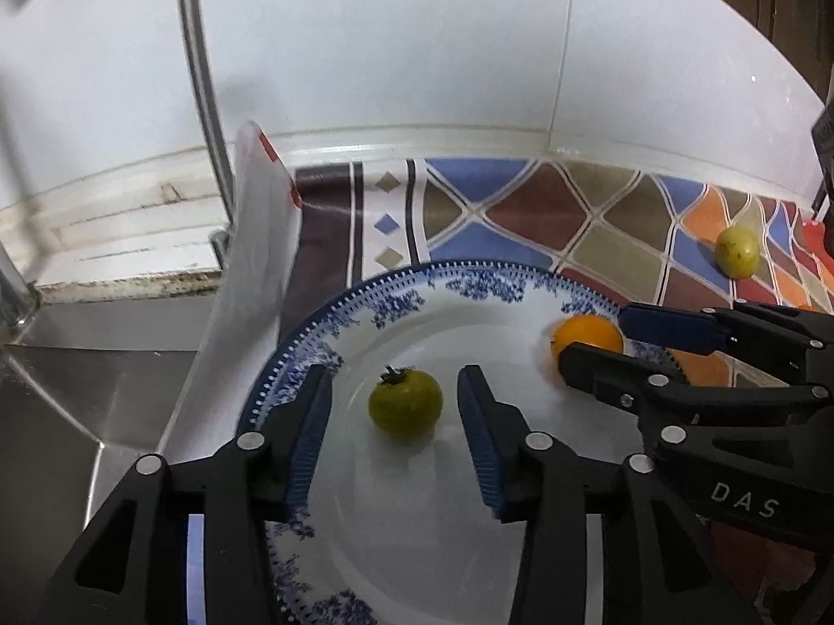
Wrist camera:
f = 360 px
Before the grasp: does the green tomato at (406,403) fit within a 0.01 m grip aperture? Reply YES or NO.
NO
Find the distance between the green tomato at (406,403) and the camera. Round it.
Roughly 13 cm
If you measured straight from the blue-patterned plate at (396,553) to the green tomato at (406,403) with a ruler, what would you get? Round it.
Roughly 6 cm
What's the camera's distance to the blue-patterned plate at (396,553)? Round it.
Roughly 10 cm
